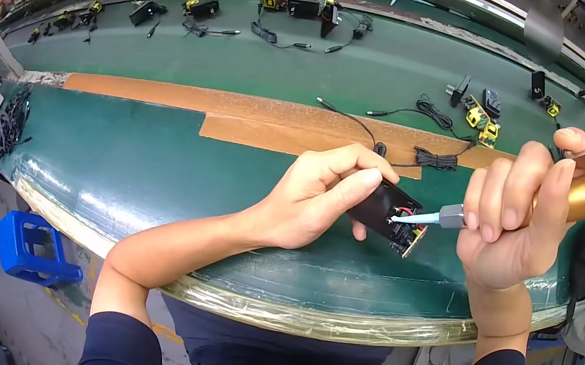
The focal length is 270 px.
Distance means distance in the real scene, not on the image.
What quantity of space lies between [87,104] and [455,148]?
741mm

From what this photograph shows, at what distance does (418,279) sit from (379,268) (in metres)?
0.061

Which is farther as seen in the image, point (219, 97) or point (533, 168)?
point (219, 97)

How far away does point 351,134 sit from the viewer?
15.51 inches

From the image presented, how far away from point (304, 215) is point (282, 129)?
0.228 metres

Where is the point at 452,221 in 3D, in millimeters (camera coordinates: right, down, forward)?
(115, 32, 169)

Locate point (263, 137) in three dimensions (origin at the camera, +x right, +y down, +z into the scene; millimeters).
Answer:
(-45, -67, 400)

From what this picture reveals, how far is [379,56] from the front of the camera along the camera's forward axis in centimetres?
45.4

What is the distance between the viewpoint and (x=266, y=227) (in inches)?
8.81

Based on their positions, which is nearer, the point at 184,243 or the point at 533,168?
the point at 533,168

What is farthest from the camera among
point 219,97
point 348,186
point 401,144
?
point 219,97

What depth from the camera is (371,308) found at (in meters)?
0.319

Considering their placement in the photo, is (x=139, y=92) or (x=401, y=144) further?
(x=139, y=92)

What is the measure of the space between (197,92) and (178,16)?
0.276 metres

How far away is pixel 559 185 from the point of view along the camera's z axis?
0.075 metres

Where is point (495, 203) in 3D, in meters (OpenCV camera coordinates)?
(0.114, 0.016, 0.119)

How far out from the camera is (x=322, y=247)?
1.149 ft

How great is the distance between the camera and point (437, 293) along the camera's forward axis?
0.318m

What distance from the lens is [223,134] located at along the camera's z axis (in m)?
0.407

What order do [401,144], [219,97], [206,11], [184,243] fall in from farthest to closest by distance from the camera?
[206,11] > [219,97] > [401,144] > [184,243]

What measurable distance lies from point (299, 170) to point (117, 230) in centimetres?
33.9

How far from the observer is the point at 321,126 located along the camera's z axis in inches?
15.87

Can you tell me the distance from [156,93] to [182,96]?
0.210ft
